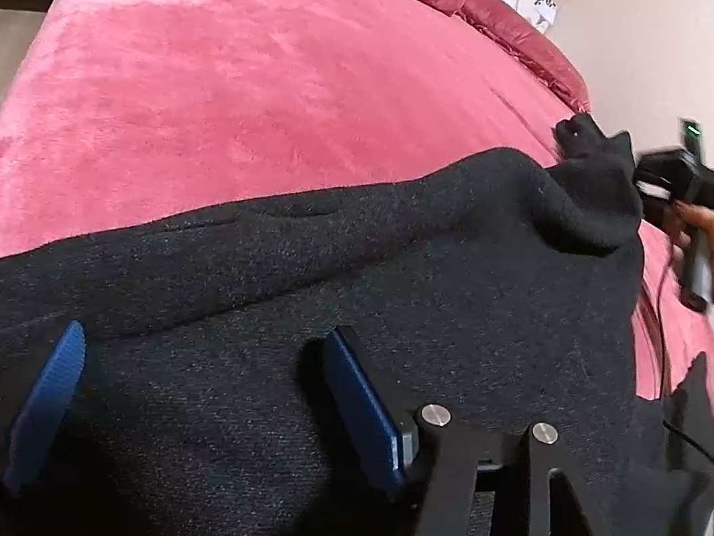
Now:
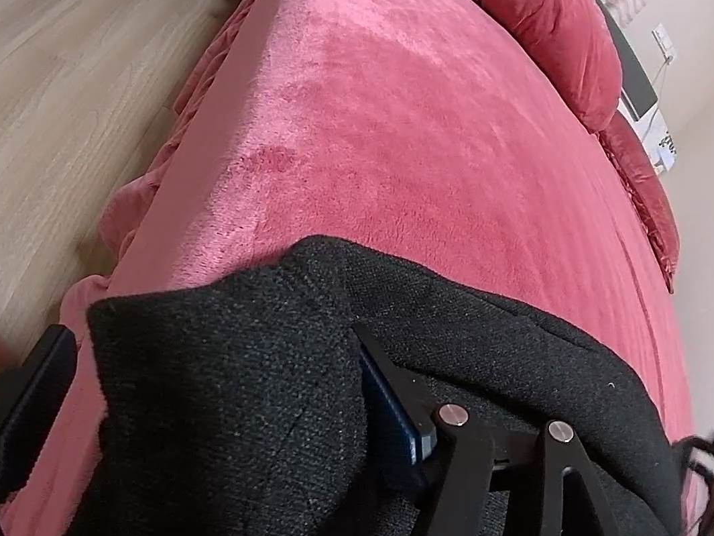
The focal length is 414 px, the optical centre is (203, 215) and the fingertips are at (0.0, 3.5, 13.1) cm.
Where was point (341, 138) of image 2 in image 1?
[58, 107]
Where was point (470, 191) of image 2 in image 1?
[222, 99]
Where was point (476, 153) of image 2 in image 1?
[242, 64]
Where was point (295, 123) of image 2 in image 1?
[21, 112]
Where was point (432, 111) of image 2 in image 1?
[181, 45]
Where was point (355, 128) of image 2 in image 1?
[75, 93]
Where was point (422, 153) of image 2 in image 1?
[157, 85]
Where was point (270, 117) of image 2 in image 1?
[3, 115]
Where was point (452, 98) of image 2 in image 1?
[214, 27]
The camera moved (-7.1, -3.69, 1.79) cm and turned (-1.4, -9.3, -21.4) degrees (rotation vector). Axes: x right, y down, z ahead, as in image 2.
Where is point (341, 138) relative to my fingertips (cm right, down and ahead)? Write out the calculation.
Match in image 1: (58, 107)
Lens distortion: too large to triangulate
Estimated depth ≈ 16.2 cm
Right of the camera ≈ 5.7 cm
Down from the camera ≈ -3.2 cm
From the fingertips = (right, down, depth) − fingertips = (5.7, -3.2, 16.2) − (0.0, 3.5, 13.1) = (5.7, -6.7, 3.1) cm
Between the fingers? no
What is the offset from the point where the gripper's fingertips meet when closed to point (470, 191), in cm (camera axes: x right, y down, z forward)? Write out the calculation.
Match in image 1: (222, 99)
Lens distortion: too large to triangulate
Estimated depth ≈ 17.5 cm
Right of the camera ≈ 13.3 cm
Down from the camera ≈ -1.2 cm
From the fingertips = (right, down, depth) − fingertips = (13.3, -1.2, 17.5) − (0.0, 3.5, 13.1) = (13.3, -4.7, 4.4) cm
Between the fingers? no
